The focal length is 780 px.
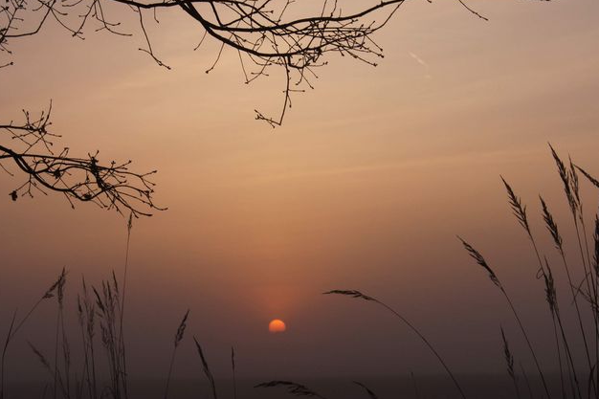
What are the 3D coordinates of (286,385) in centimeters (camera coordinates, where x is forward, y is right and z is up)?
(350, -6, -83)

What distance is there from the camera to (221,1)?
4323mm

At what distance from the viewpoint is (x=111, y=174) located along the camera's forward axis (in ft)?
14.4

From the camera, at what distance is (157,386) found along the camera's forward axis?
5654 cm

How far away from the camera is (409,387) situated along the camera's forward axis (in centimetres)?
3787

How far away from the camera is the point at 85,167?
4326 mm

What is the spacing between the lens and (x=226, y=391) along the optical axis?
49285 mm

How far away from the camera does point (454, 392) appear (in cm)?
3229

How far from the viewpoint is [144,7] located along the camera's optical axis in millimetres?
4302

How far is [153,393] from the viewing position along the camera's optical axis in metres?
36.8
